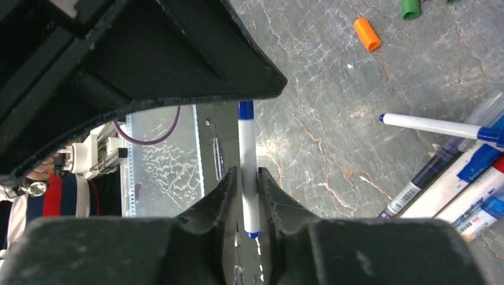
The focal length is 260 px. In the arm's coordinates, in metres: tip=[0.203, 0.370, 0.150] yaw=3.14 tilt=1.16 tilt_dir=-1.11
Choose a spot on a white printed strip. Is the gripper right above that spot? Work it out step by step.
White printed strip: at (410, 190)
Going straight down, the gripper lands at: (248, 172)
Offset right in the image ≈ 0.049 m
Offset up in the image ≈ -0.018 m
Image right, in the arm's axes = (cos(yaw), sin(yaw)) = (cos(3.14), sin(3.14)) = (-1.000, 0.002)
Image up, in the arm's axes = (-sin(yaw), cos(yaw)) = (-0.002, -1.000)
Move = offset right · image right + offset up · image up = 0.049 · (-1.000, 0.002) + (-0.018) · (-0.002, -1.000) = (-0.049, 0.018) m
Target = tip + move = (0.203, 0.370) + (-0.049, 0.018) = (0.154, 0.388) m
Distance to move = √((-0.049)² + 0.018²) = 0.052 m
Lined up (within 0.02 m)? 0.052 ≥ 0.02, so no
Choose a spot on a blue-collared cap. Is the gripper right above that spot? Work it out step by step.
Blue-collared cap: at (245, 105)
Going straight down, the gripper lands at: (248, 172)
Offset right in the image ≈ 0.010 m
Offset up in the image ≈ 0.035 m
Image right, in the arm's axes = (cos(yaw), sin(yaw)) = (cos(3.14), sin(3.14)) = (-1.000, 0.002)
Image up, in the arm's axes = (-sin(yaw), cos(yaw)) = (-0.002, -1.000)
Move = offset right · image right + offset up · image up = 0.010 · (-1.000, 0.002) + 0.035 · (-0.002, -1.000) = (-0.010, -0.035) m
Target = tip + move = (0.203, 0.370) + (-0.010, -0.035) = (0.193, 0.335) m
Distance to move = √((-0.010)² + (-0.035)²) = 0.036 m
Lined up (within 0.02 m)? 0.036 ≥ 0.02, so no
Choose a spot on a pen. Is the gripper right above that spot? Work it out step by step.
Pen: at (488, 183)
Going straight down, the gripper lands at: (248, 172)
Offset right in the image ≈ 0.096 m
Offset up in the image ≈ -0.010 m
Image right, in the arm's axes = (cos(yaw), sin(yaw)) = (cos(3.14), sin(3.14)) = (-1.000, 0.002)
Image up, in the arm's axes = (-sin(yaw), cos(yaw)) = (-0.002, -1.000)
Move = offset right · image right + offset up · image up = 0.096 · (-1.000, 0.002) + (-0.010) · (-0.002, -1.000) = (-0.096, 0.010) m
Target = tip + move = (0.203, 0.370) + (-0.096, 0.010) = (0.107, 0.380) m
Distance to move = √((-0.096)² + 0.010²) = 0.097 m
Lined up (within 0.02 m)? 0.097 ≥ 0.02, so no
